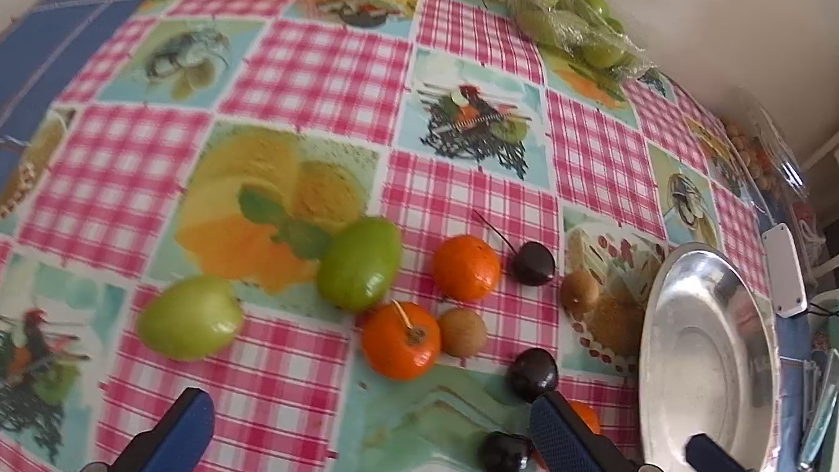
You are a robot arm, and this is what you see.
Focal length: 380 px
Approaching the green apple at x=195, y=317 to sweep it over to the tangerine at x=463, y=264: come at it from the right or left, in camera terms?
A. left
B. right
A
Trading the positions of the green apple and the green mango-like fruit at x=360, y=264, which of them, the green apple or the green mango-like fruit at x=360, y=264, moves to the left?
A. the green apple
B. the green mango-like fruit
B
